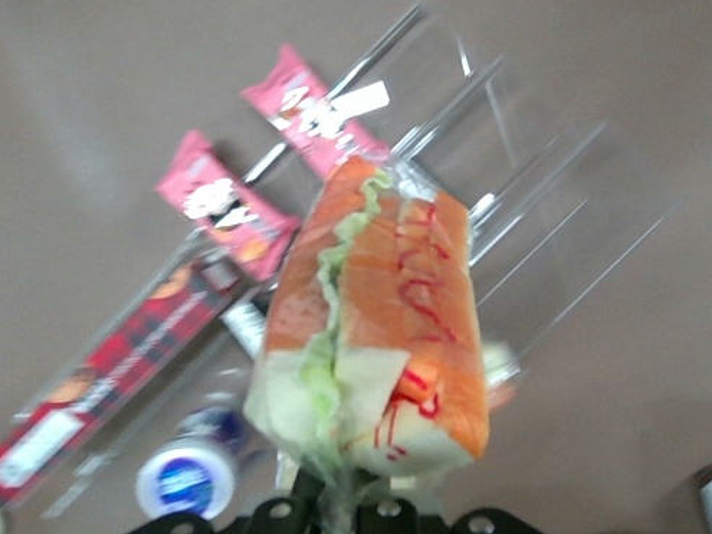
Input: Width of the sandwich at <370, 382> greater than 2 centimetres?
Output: yep
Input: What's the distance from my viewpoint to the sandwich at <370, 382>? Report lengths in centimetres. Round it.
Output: 12
